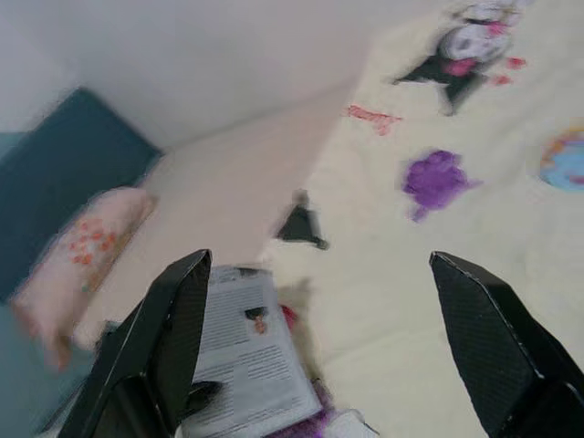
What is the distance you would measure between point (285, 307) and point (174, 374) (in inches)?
19.03

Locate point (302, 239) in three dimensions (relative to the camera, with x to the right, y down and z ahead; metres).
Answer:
(0.018, 0.044, 0.627)

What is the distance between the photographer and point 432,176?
1.790 ft

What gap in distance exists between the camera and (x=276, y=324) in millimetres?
448

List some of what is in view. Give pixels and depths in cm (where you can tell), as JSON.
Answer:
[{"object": "teal mat", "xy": [65, 163]}, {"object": "book", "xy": [245, 356], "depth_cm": 40.5}, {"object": "pink pillow", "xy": [68, 265]}]

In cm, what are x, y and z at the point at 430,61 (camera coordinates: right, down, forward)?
(27.0, -29.5, 72.3)

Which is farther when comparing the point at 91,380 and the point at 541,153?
the point at 541,153

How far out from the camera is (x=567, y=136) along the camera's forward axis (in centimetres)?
45.1

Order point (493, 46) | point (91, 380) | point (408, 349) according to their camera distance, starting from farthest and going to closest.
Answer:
point (493, 46)
point (408, 349)
point (91, 380)

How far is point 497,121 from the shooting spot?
1.786ft

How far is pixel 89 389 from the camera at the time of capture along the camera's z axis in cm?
6.3

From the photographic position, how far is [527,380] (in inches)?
2.65

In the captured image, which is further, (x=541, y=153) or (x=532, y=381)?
(x=541, y=153)

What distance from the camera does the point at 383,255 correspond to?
50.2 centimetres

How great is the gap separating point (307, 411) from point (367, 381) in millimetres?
70

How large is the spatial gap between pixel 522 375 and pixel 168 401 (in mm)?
68

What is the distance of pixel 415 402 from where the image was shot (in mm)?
353

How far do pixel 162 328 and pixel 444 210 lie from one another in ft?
1.56
